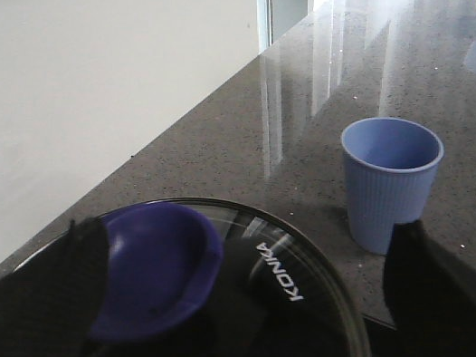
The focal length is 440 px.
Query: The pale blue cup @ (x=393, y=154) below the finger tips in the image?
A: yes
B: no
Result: B
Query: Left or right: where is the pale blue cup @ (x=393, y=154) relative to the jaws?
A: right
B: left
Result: A
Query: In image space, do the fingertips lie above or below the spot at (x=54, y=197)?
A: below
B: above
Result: A
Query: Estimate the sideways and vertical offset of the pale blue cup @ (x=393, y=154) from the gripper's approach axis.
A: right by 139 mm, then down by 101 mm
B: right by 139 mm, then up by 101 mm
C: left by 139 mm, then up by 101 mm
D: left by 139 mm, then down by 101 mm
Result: A
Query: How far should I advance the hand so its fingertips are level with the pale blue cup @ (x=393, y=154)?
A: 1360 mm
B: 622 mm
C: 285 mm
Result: C
